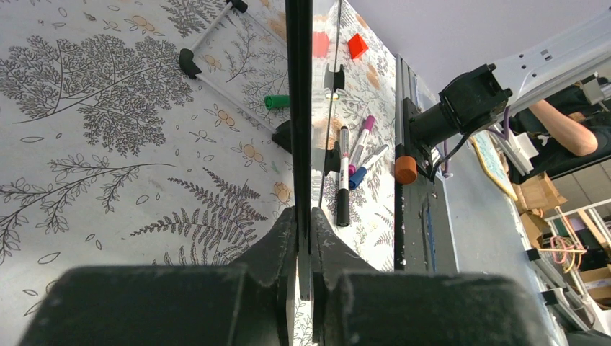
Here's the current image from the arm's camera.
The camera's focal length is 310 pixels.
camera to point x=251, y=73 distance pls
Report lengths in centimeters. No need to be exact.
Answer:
Estimated at 31 centimeters.
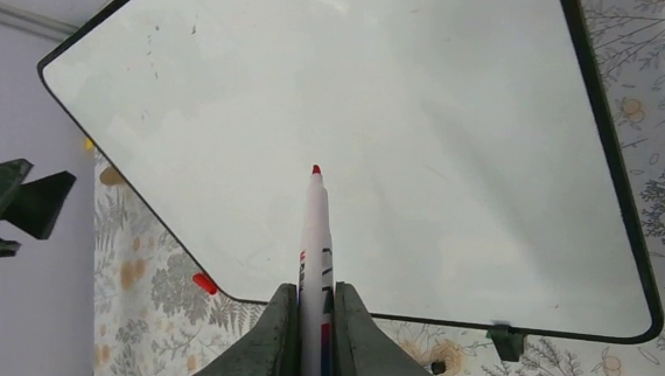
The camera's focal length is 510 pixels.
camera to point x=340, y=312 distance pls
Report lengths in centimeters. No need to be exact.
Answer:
Estimated at 11 centimeters.
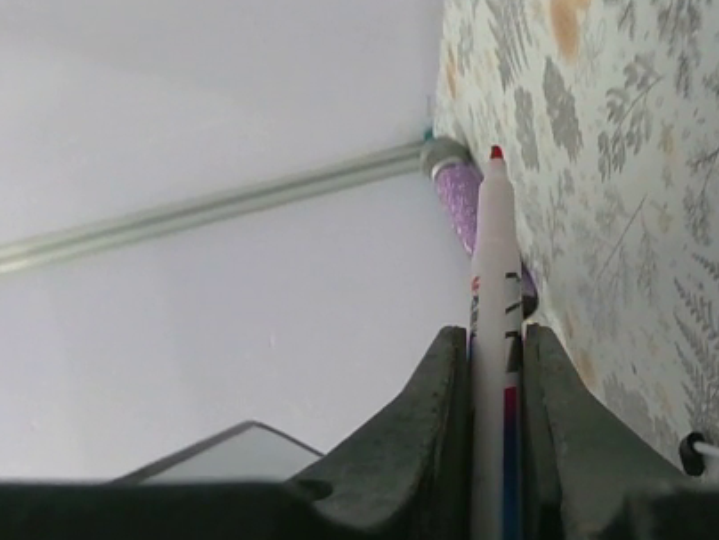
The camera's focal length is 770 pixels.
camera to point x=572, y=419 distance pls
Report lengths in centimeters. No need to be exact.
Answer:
Estimated at 9 centimeters.
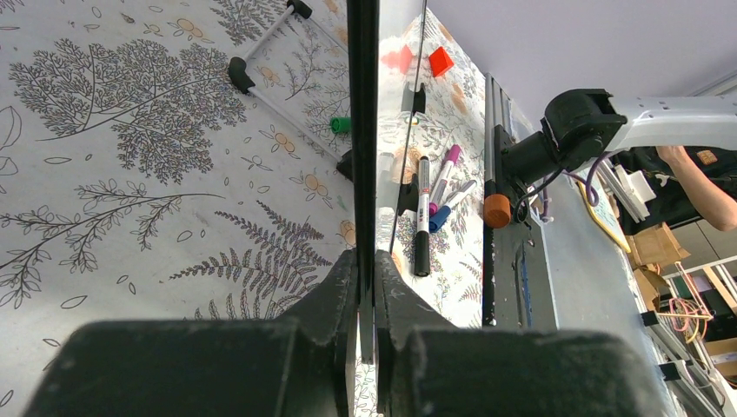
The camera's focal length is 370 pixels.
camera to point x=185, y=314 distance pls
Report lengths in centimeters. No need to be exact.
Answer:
Estimated at 17 centimeters.
